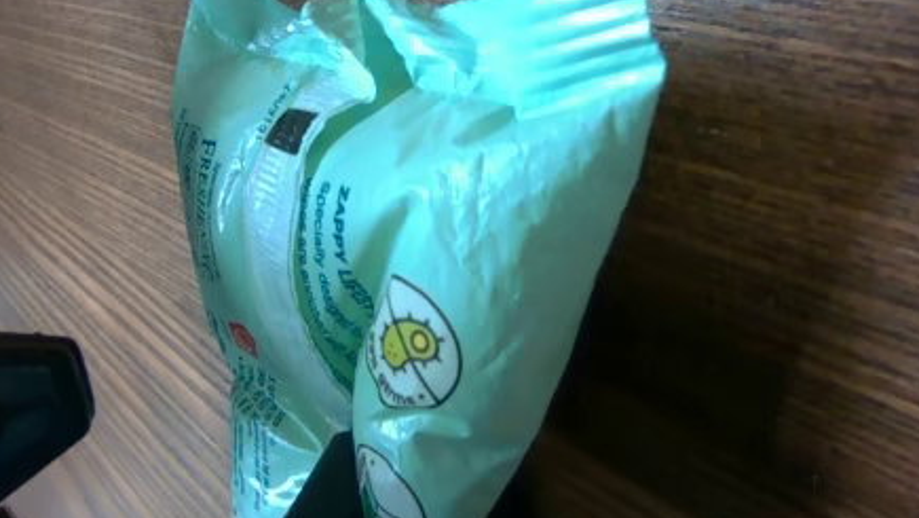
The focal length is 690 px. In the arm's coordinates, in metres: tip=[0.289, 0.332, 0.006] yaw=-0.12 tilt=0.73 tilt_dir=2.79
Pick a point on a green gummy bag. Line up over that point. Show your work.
Green gummy bag: pixel (410, 138)
Where the gripper would land: (496, 408)
Gap right in the picture ≈ 0.009 m, after correcting for the viewing angle (in raw pixels, the point is left of the landing spot)
Gap up in the picture ≈ 0.048 m
Picture right, in the arm's axes = (cos(yaw), sin(yaw)) = (cos(-0.12), sin(-0.12)) = (0.993, -0.120)
Picture up, in the arm's axes = (-sin(yaw), cos(yaw)) = (0.120, 0.993)
Move = gap right · picture right + gap up · picture up = 0.009 · (0.993, -0.120) + 0.048 · (0.120, 0.993) = (0.015, 0.047) m
Goal = tip + move = (0.289, 0.332) + (0.015, 0.047) = (0.304, 0.379) m
Length of the move = √(0.015² + 0.047²) = 0.049 m
Lined up before the move (within 0.02 m)? 0.049 ≥ 0.02, so no
